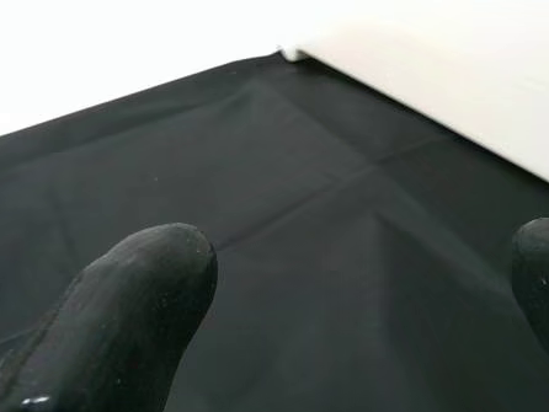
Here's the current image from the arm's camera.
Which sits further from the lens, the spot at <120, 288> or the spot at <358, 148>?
the spot at <358, 148>
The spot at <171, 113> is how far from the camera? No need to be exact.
486 mm
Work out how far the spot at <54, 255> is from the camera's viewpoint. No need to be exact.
346 mm
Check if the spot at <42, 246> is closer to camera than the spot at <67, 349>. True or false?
false
